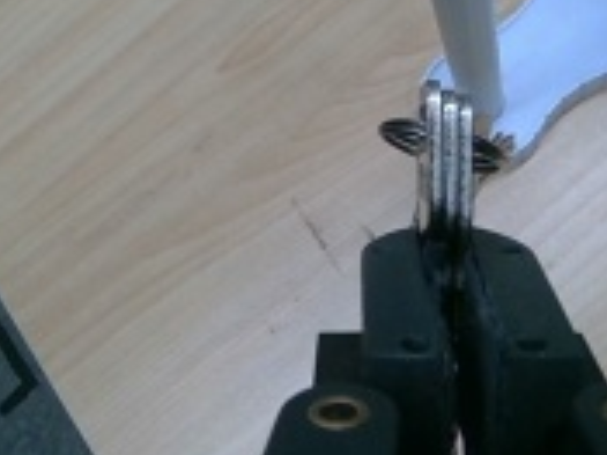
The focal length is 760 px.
**Question:** How far do you reckon the point at [157, 29] is from the point at [178, 217] in centimetres? Round it.
**Answer:** 10 centimetres.

**Question:** Is the point at [157, 29] nearer to the point the photo was taken from than the point at [539, 331]?
**Answer:** Nope.

**Question:** The point at [53, 314] and the point at [584, 220]: which of them is farther from the lens?
**Answer:** The point at [53, 314].

**Question:** need distance the point at [53, 314] to the point at [584, 220]
Answer in centimetres. Round it.
**Answer:** 26 centimetres.

